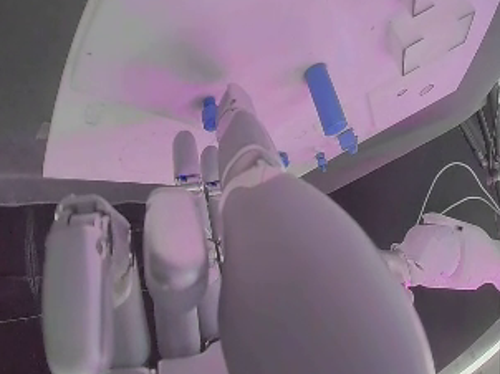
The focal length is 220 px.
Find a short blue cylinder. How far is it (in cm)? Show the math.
Pixel: (326, 101)
Endpoints: (313, 65), (338, 133)
Size in the image = √((338 - 313)² + (133 - 65)²) = 72 px
Real size ≈ 4.3 cm
Distance = focal length · real size / size in the image = 220 · 4.3 / 72 = 13.1 cm
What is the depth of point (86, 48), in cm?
7.5
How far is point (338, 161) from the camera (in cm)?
44.7
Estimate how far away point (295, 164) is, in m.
0.354
